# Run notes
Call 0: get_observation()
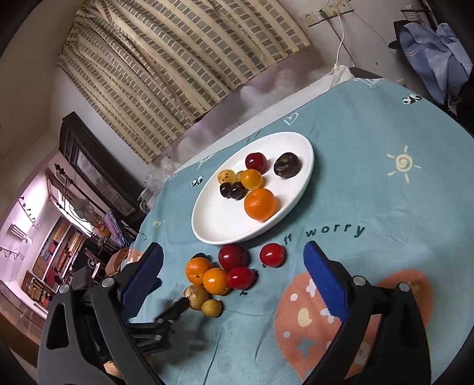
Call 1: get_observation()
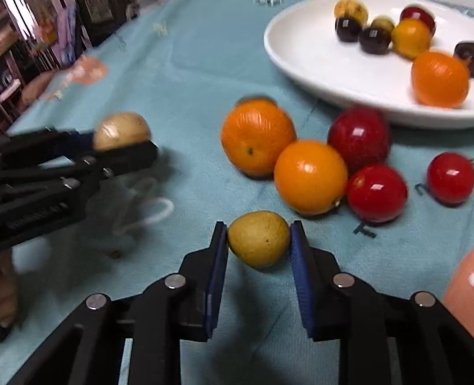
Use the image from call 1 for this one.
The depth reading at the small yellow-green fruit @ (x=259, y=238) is 11 cm.
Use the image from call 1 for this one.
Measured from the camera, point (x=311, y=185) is 13 cm away.
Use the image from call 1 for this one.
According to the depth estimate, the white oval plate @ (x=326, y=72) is 21 cm from the camera.
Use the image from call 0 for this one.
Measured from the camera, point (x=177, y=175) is 79 cm away.
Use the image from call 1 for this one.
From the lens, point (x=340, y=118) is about 14 cm away.
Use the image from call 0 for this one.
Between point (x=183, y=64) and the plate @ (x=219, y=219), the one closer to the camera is the plate @ (x=219, y=219).
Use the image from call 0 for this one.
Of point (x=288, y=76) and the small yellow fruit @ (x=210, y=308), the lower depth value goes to the small yellow fruit @ (x=210, y=308).
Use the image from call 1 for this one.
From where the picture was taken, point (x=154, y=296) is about 7 cm away.
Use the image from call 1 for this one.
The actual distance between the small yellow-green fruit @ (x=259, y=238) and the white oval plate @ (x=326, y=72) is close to 17 cm.
